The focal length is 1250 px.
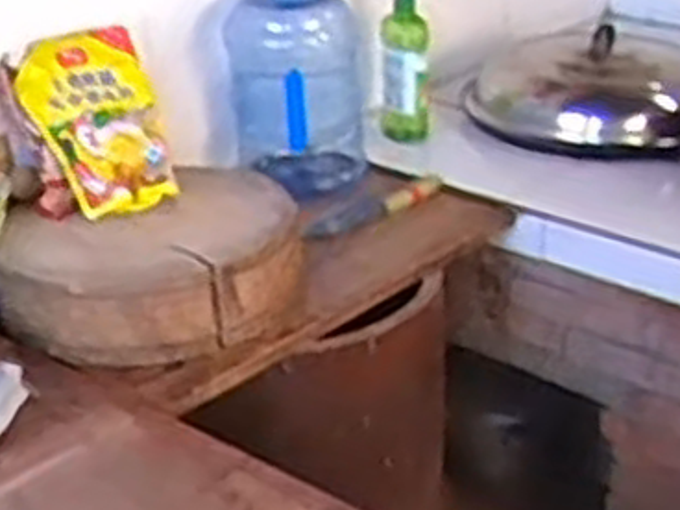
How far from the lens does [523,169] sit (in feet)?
6.892

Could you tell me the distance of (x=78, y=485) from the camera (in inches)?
50.71

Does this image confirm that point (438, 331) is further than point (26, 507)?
Yes

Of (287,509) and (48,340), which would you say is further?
(48,340)

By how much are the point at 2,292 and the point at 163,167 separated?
0.277m

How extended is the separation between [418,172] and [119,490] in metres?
0.938

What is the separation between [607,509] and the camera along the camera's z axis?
213.0 centimetres

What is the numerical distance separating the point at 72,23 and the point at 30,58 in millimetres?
128

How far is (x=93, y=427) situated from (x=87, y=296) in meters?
0.181

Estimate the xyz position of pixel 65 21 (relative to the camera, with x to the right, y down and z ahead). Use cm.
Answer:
(-38.4, -32.8, 181.6)

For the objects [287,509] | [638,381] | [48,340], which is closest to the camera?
[287,509]

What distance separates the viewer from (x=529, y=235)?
6.219 ft

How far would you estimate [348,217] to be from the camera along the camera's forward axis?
1930mm

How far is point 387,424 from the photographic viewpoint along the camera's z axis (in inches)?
66.80

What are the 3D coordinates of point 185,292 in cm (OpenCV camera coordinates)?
(-18.3, 4.6, 151.3)

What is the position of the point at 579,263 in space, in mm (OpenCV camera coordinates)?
(360, 12, 1859)

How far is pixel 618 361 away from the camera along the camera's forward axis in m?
1.930

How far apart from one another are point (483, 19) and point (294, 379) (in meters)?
1.507

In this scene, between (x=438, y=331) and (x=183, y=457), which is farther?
(x=438, y=331)

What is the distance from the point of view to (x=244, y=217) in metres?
1.635

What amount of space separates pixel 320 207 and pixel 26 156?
456 mm

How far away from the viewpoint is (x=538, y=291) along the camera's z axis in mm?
1970

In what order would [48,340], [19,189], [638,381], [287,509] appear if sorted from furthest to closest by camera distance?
1. [638,381]
2. [19,189]
3. [48,340]
4. [287,509]
